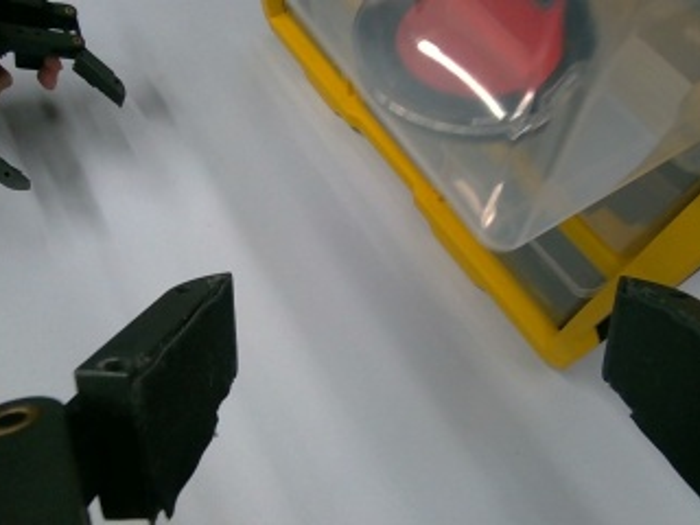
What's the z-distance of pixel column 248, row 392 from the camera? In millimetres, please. The camera is 306 millimetres from pixel column 248, row 392.
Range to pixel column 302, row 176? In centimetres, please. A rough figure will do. 38 centimetres, roughly.
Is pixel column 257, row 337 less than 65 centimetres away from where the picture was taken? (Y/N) Y
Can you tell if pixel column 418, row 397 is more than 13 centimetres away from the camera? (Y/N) Y
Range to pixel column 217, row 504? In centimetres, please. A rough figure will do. Estimated at 28 centimetres.
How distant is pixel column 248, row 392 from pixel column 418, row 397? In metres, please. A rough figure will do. Around 0.11 metres, point to point.
